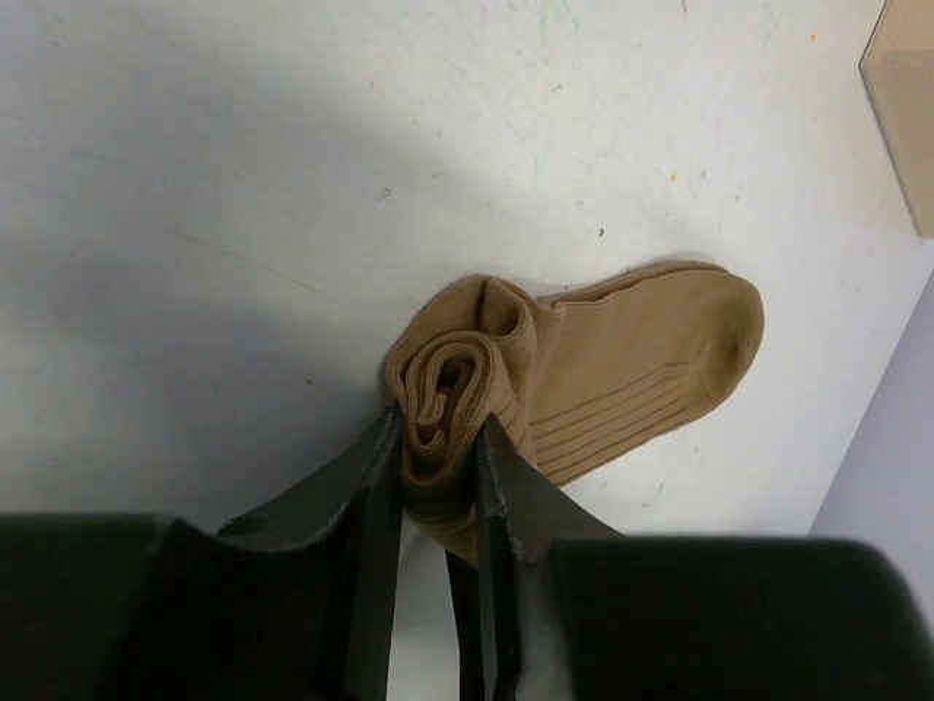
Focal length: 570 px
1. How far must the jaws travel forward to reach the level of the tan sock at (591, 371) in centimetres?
4.8
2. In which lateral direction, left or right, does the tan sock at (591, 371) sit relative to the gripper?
right
